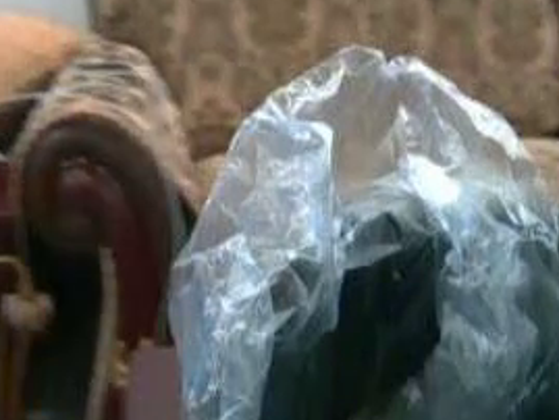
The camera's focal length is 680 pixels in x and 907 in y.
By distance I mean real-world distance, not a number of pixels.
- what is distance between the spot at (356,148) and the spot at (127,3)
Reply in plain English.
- Straight-line distance, the spot at (356,148) to the spot at (127,3): 166.3 cm.
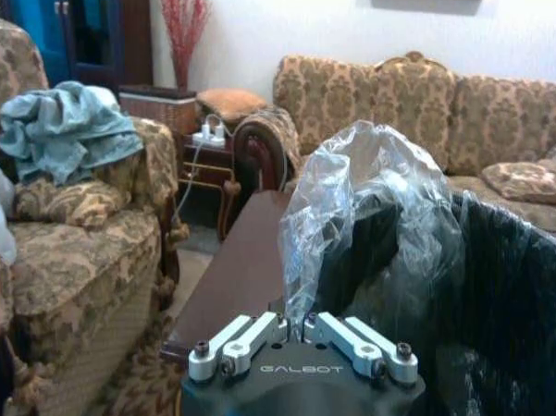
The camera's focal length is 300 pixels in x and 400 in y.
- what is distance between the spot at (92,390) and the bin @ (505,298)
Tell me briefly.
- Straight-line distance, the spot at (92,390) to the bin @ (505,298): 120.3 cm.
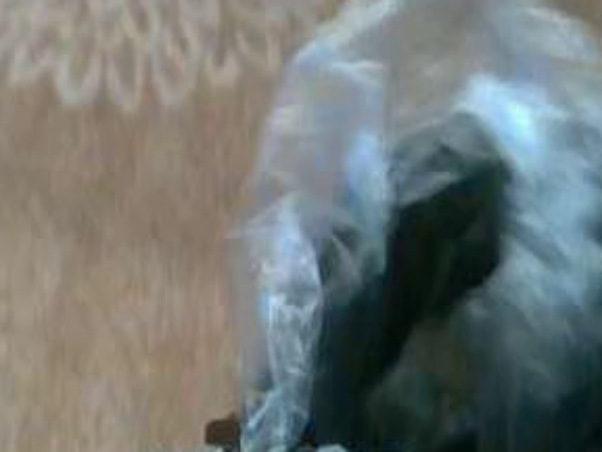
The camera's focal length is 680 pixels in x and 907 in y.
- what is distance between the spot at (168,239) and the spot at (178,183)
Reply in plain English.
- Straight-line distance, the spot at (168,239) to the spot at (178,183): 4.4 cm.
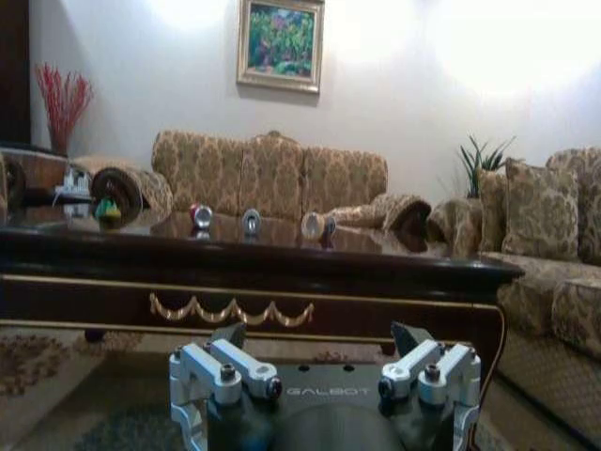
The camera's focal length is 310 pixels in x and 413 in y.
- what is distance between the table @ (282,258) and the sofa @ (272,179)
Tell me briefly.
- Straight-line distance, the table @ (282,258) to the sofa @ (272,179): 185.5 cm.
